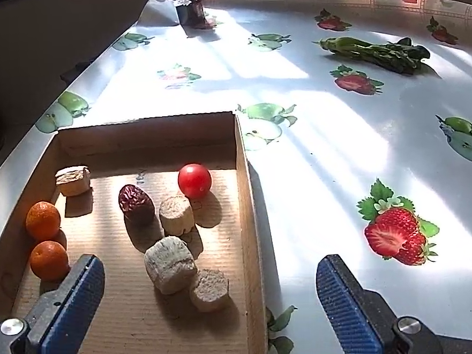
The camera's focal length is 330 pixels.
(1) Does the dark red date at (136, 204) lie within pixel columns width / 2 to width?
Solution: no
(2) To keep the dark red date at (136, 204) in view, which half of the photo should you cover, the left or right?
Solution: right
